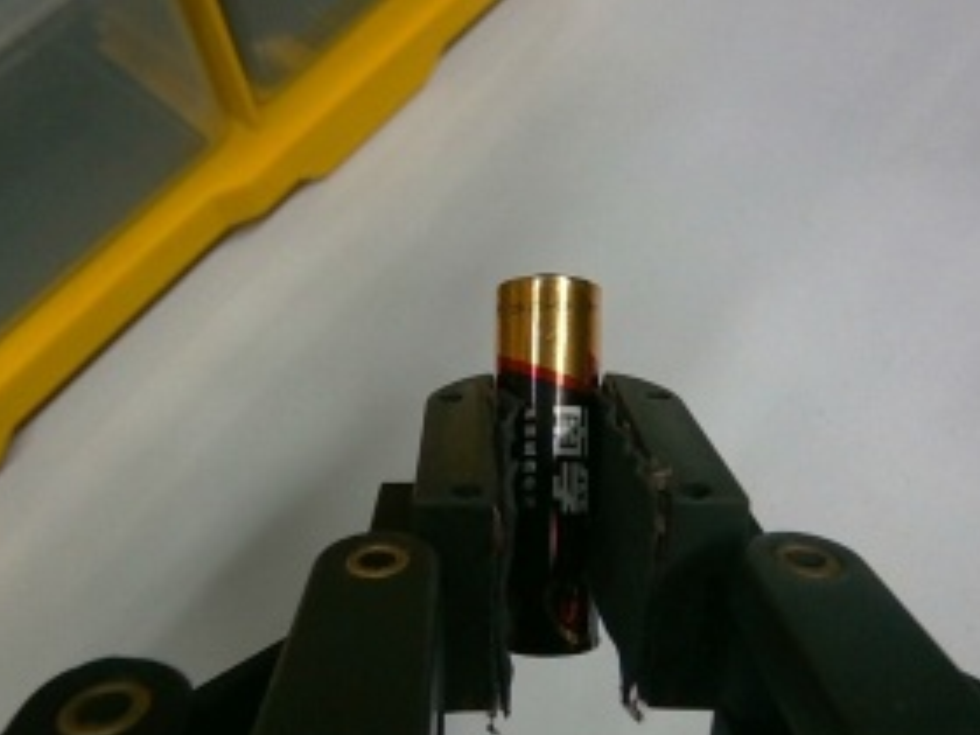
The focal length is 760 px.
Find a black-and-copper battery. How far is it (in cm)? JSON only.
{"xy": [551, 302], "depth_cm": 9.0}
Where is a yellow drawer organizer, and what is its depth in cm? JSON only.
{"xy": [5, 148], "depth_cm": 15.3}
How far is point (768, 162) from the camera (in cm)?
23.3
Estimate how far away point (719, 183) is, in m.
0.230
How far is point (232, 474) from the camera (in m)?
0.196
